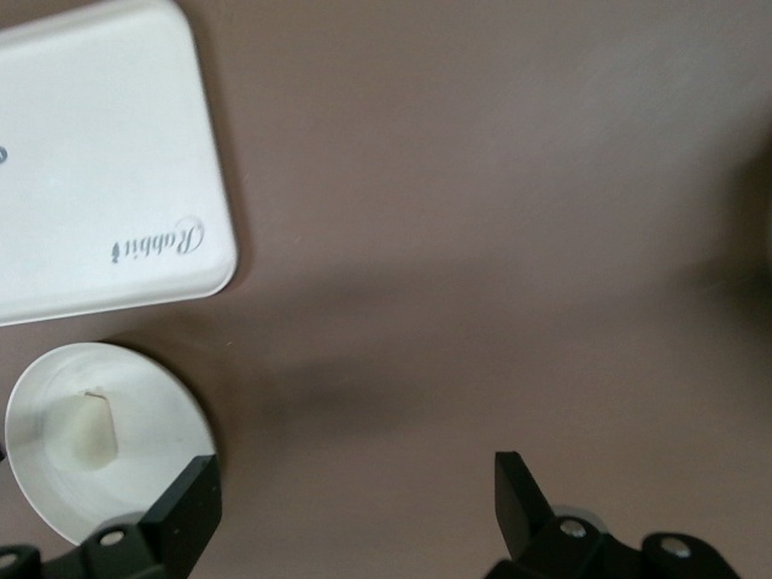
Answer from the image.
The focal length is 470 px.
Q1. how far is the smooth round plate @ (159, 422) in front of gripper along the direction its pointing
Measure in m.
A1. 0.218 metres

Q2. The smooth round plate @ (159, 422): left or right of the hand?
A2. left

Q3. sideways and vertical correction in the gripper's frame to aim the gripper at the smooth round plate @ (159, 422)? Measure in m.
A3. 0.179 metres left / 0.076 metres down

